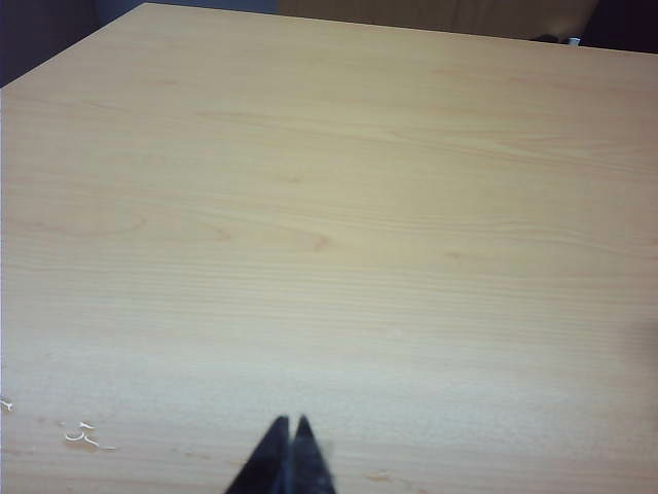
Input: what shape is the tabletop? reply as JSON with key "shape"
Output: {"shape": "rectangular"}
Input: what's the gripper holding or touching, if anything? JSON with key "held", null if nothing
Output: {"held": null}
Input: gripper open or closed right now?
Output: closed, or nearly so
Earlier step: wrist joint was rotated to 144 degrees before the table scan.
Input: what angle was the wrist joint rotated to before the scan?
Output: The wrist joint was rotated to 144 degrees.
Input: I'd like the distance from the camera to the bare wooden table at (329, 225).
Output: about 354 mm
